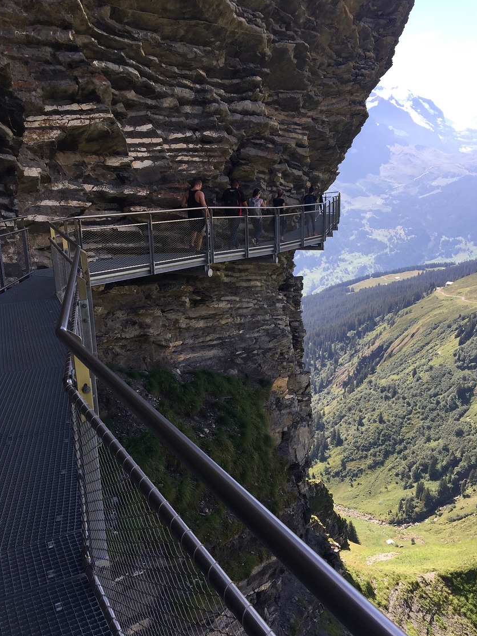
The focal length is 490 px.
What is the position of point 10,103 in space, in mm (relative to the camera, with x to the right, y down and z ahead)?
(-5195, -4883, 11351)

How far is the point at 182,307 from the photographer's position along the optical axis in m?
15.0

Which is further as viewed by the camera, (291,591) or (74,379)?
(291,591)

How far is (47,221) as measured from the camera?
12245 millimetres

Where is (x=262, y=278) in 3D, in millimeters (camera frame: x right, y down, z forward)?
(849, -1411, 17357)

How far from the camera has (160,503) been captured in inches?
82.1

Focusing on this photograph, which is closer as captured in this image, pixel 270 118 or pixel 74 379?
pixel 74 379

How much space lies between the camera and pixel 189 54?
47.6ft

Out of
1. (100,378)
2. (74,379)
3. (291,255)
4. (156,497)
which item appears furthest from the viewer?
(291,255)

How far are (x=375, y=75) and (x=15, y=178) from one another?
55.7 feet

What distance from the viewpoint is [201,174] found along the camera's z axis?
1555cm

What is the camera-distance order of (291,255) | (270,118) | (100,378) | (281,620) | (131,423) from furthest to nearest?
(291,255), (270,118), (281,620), (131,423), (100,378)

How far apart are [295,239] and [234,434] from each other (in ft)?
23.5

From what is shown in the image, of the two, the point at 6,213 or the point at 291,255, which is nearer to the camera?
the point at 6,213

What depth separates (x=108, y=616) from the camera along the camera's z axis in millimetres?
2892

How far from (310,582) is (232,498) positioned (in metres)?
0.37

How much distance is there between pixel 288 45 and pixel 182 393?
40.5ft

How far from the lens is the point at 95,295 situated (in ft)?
42.2

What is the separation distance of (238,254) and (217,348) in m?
3.73

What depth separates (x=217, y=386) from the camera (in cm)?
1473

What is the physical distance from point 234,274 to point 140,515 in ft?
44.7

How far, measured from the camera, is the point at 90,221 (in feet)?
45.0

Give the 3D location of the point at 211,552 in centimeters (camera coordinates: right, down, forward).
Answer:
(-56, 486, 1003)
